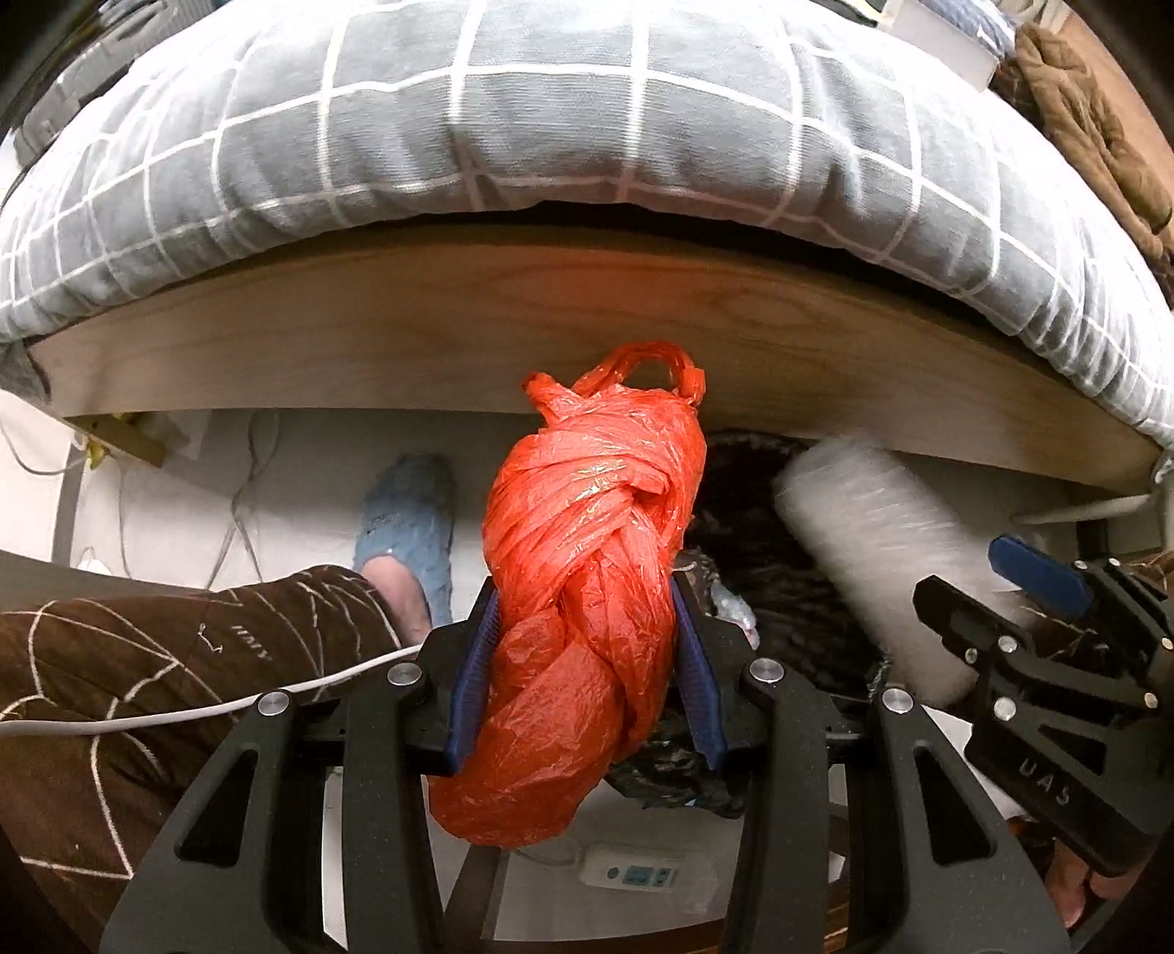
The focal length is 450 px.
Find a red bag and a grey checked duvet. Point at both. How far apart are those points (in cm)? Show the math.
Red bag: at (587, 587), depth ≈ 9.3 cm
Grey checked duvet: at (557, 132), depth ≈ 9.2 cm
Difference across the image ≈ 11.4 cm
Depth difference = 9.3 − 9.2 = 0.1 cm
Distance = √(difference across the image² + depth difference²) = √(11.4² + 0.1²) = 11.4 cm
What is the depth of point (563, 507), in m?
0.100
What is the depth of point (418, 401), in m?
0.299
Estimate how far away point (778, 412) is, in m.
0.285
